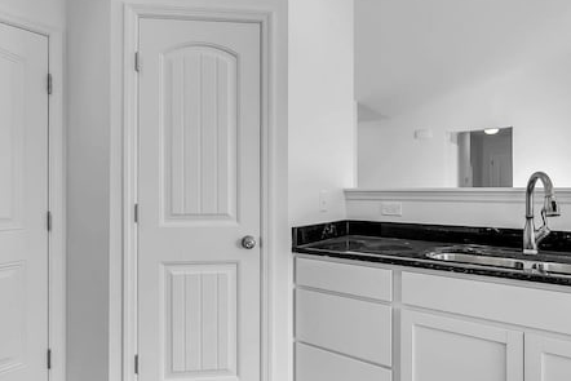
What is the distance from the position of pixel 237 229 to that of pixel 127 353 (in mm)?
756

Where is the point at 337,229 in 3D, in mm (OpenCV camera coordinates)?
(294, 222, 2390)

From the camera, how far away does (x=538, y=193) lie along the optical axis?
1972 mm

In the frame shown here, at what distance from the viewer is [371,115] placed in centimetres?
576

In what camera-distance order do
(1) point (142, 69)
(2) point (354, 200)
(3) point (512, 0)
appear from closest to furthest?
(1) point (142, 69), (2) point (354, 200), (3) point (512, 0)

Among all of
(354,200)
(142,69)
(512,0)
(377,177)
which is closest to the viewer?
(142,69)

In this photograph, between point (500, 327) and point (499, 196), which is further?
point (499, 196)

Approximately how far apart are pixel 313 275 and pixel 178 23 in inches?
52.7

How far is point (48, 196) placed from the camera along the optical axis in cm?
208

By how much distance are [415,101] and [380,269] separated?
409 centimetres

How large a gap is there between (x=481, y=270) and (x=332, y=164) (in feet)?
3.38

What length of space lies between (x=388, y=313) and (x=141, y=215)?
3.81ft

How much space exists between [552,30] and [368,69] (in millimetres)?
1771

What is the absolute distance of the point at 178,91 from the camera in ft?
6.23

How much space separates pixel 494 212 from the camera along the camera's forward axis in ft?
6.89

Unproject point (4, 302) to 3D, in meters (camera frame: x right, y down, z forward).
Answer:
(-1.38, 0.55, 1.93)

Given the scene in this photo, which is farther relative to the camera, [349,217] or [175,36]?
[349,217]

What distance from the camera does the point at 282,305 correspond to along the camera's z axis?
6.47 ft

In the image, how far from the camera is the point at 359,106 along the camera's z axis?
543cm

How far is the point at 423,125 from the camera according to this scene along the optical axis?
18.8 ft

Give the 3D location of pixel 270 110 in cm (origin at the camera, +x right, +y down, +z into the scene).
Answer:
(-7, -38, 194)

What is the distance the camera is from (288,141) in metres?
1.96

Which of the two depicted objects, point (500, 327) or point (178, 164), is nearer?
point (500, 327)
